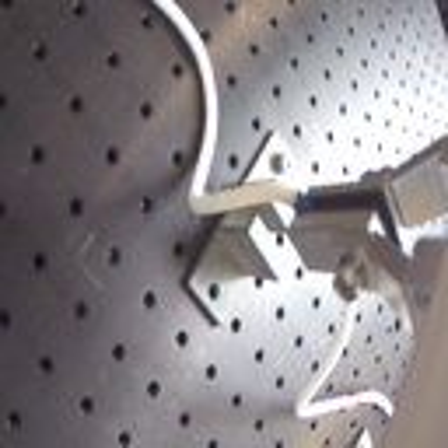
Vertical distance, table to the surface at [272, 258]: 2.9 centimeters
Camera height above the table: 16.2 centimeters
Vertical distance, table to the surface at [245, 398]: 0.0 centimeters
